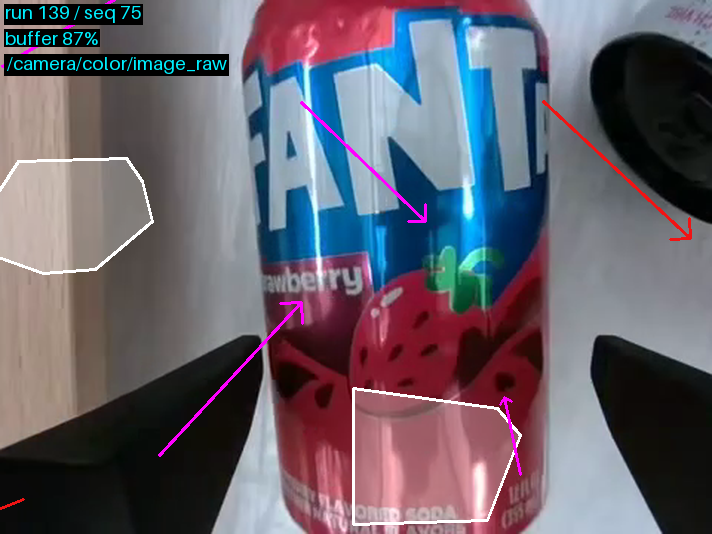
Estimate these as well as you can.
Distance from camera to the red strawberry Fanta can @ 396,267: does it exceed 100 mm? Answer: No
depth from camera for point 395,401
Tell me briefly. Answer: Point 395,401 lies at roughly 82 mm from the camera.
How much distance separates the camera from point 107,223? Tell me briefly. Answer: Point 107,223 is at a depth of 152 mm.
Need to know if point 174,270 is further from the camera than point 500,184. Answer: Yes
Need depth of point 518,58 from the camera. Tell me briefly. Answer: Seen from the camera, point 518,58 lies at a depth of 78 mm.
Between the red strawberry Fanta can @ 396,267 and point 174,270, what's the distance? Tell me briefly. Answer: Going straight from the red strawberry Fanta can @ 396,267 to point 174,270 covers 97 mm.
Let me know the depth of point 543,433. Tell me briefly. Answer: From the viewpoint of this photo, point 543,433 is 94 mm away.
